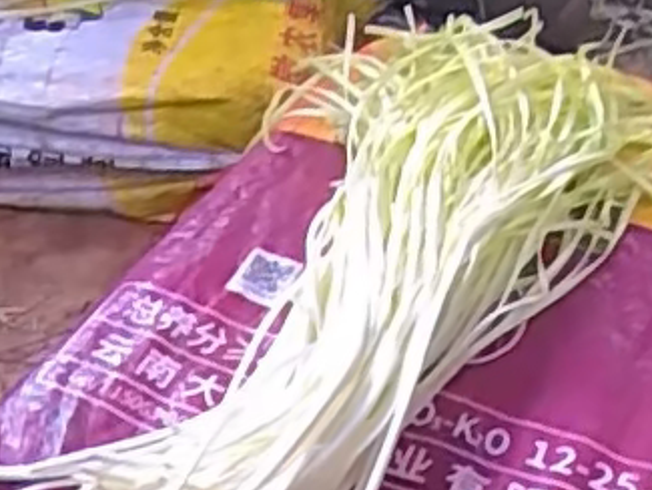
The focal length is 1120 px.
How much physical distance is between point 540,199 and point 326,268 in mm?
173

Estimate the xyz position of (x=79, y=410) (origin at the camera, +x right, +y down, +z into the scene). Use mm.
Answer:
(-152, 102, 680)

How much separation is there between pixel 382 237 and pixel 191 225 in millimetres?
173

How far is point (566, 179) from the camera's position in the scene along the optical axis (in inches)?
32.45

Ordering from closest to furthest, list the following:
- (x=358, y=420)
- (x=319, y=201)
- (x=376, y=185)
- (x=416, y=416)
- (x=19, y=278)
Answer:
(x=358, y=420)
(x=416, y=416)
(x=376, y=185)
(x=319, y=201)
(x=19, y=278)

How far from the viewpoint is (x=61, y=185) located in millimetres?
1071

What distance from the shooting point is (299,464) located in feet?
1.889

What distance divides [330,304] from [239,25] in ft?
1.630

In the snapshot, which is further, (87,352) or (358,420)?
(87,352)

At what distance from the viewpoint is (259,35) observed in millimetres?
1100

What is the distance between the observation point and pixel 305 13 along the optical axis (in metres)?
1.177

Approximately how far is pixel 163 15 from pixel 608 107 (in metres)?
0.454

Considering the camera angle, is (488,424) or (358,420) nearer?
(358,420)

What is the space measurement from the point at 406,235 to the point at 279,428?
0.191 m

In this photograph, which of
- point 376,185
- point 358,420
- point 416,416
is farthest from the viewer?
point 376,185

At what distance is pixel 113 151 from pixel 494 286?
44.2 centimetres

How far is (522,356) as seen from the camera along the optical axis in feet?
2.436

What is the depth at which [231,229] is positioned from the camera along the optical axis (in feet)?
2.724

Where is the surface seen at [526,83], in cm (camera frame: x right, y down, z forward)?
(16.1, -13.0, 92.1)

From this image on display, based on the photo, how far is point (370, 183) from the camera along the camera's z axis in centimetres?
76.9

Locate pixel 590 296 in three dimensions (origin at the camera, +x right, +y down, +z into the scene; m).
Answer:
(0.185, 0.036, 0.801)

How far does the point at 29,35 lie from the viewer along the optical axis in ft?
3.529

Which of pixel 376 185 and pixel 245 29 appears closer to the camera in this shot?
pixel 376 185
